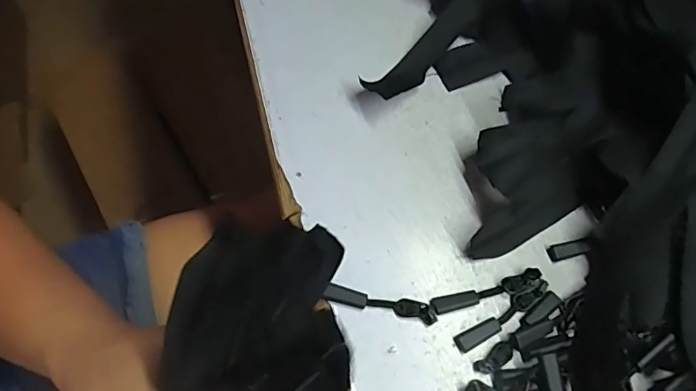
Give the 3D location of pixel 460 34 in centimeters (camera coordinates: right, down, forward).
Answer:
(7.4, -10.5, 33.0)

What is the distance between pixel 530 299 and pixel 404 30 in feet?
0.633

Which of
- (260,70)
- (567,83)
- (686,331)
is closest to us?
(686,331)

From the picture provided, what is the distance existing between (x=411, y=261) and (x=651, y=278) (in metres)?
0.118

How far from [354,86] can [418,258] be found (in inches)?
4.61

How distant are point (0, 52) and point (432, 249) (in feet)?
3.666

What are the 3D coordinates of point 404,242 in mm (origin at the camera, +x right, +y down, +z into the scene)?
(32, 26, 283)

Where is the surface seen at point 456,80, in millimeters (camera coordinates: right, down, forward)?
(71, -75, 327)

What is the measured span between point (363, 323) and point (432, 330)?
36 millimetres

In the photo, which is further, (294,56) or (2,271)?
(294,56)

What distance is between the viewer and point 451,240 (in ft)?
0.926

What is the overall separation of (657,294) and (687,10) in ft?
0.550

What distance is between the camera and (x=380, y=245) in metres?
0.281

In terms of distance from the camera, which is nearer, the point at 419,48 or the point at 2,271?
the point at 2,271

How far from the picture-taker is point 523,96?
294mm

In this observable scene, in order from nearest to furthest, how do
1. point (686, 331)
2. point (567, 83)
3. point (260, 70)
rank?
point (686, 331) < point (567, 83) < point (260, 70)

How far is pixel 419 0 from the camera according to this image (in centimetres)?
35.8

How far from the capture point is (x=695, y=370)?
9.50 inches

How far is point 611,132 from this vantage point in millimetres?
284

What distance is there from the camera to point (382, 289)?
267 millimetres

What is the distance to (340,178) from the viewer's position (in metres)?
0.296

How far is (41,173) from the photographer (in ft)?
3.621

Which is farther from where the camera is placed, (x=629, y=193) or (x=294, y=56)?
(x=294, y=56)
